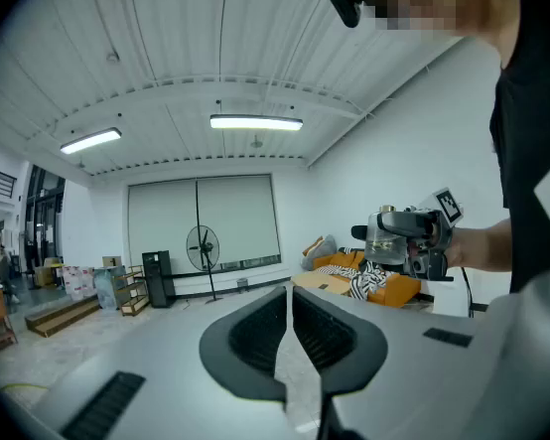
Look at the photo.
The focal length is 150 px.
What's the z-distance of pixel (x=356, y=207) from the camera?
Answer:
I'd estimate 245 centimeters.
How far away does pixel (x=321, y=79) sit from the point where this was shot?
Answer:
134 centimeters or so.
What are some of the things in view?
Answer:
Gripper jaws, ceiling lights, a fan, a sofa, a person
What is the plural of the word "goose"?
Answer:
Geese
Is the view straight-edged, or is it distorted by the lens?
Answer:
The view is strongly curved, as if through a fisheye lens.
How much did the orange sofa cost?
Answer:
The photo can't show what the sofa cost.
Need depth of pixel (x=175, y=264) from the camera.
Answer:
Close to 294 centimeters.
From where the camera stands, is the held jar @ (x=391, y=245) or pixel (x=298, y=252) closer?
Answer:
The held jar @ (x=391, y=245) sits closer.
